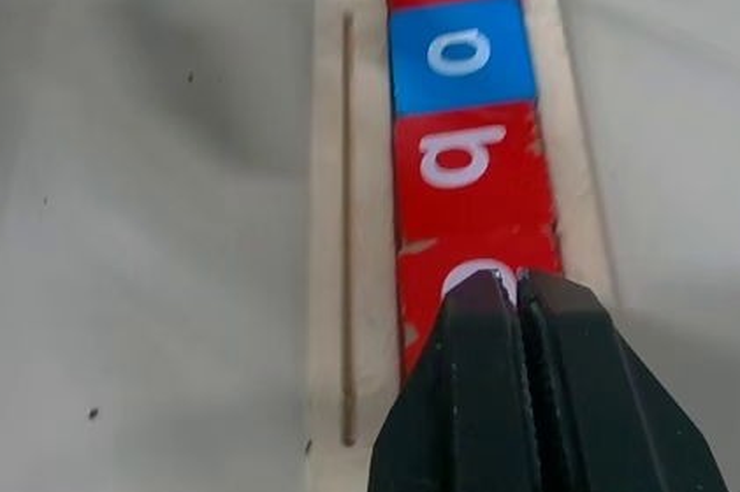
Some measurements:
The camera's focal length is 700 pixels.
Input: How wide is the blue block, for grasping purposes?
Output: Best guess: 1.2 in.
